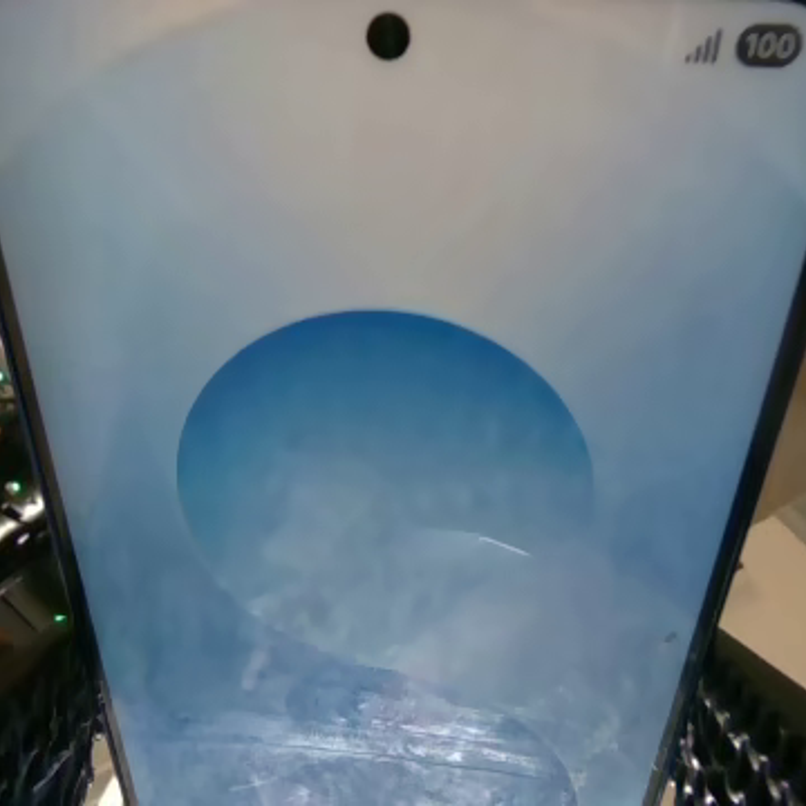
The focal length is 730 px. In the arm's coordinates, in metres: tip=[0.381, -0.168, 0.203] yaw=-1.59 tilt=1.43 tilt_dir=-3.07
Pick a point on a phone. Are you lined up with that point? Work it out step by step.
Phone: at (406, 238)
Going straight down, the gripper lands at: (388, 661)
Gap right in the image ≈ 0.032 m
Gap up in the image ≈ 0.016 m
Image right, in the arm's axes = (cos(yaw), sin(yaw)) = (cos(-1.59), sin(-1.59)) = (-0.019, -1.000)
Image up, in the arm's axes = (-sin(yaw), cos(yaw)) = (1.000, -0.019)
Move = gap right × image right + gap up × image up = 0.032 × (-0.019, -1.000) + 0.016 × (1.000, -0.019) = (0.015, -0.032) m
New position = tip + move = (0.381, -0.168) + (0.015, -0.032) = (0.396, -0.200) m
Distance to move = √(0.015² + (-0.032)²) = 0.035 m
Lined up (within 0.02 m)? 0.035 ≥ 0.02, so no
